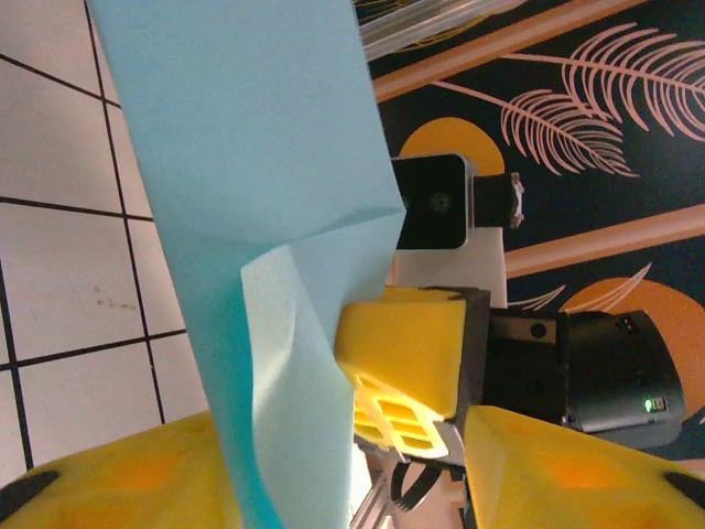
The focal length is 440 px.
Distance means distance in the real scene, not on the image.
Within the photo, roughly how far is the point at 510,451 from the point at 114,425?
1.004ft

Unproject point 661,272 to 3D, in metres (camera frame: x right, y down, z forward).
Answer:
(0.450, 0.008, 0.624)

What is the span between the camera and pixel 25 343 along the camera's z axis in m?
0.256

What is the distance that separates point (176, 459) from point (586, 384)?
0.205 m

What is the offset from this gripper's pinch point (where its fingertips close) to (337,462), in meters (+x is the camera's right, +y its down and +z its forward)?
(-0.004, 0.009, 0.003)

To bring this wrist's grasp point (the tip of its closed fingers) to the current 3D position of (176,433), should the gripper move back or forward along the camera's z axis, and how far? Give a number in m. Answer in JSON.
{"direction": "back", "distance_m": 0.018}

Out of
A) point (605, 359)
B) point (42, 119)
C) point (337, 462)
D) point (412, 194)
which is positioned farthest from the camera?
point (42, 119)

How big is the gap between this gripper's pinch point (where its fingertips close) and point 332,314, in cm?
2.7

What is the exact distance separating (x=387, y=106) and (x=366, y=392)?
72.4 centimetres

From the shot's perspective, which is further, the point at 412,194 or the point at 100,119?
the point at 100,119

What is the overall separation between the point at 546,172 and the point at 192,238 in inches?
27.99

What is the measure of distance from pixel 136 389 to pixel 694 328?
0.701 m

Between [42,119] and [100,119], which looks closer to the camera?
[42,119]

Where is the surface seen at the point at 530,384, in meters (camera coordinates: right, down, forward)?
(0.068, 0.044, 0.163)

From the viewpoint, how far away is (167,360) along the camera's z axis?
35.7cm

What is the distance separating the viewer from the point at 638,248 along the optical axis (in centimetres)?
63.6

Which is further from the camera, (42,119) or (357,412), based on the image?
(42,119)

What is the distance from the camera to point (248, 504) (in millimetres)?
79

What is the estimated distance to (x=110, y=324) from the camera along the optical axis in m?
0.314

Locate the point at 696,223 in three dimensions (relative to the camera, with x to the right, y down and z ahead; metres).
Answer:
(0.490, -0.062, 0.610)

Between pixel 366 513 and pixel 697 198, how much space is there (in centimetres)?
65.5

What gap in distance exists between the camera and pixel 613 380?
0.210 metres

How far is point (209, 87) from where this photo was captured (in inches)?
2.86

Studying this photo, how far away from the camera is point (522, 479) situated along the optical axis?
0.209ft

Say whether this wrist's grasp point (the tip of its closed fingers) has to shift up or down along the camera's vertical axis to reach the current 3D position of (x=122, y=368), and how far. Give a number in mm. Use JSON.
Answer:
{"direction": "down", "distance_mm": 40}

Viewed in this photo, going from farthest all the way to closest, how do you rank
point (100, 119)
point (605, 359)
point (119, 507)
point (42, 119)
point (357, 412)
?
point (100, 119)
point (42, 119)
point (605, 359)
point (357, 412)
point (119, 507)

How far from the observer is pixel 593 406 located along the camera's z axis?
8.35 inches
